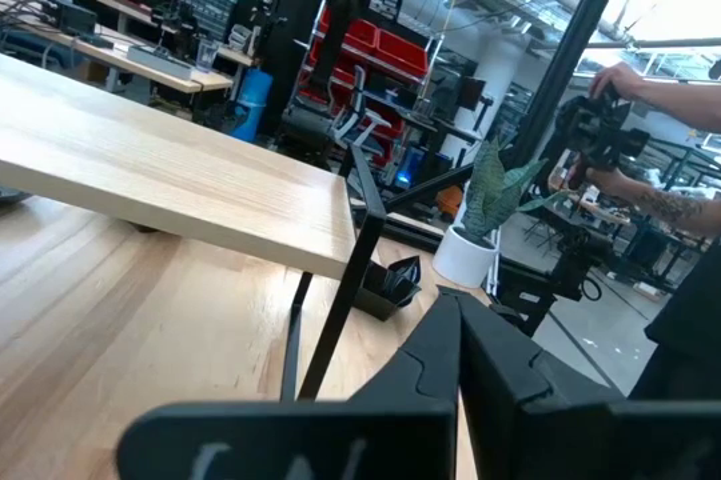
Find: distance between gripper tips and the wooden board at (88, 151). A rough figure will do. Answer in a sentence.
=> The distance from the fingertips to the wooden board at (88, 151) is 24 cm.
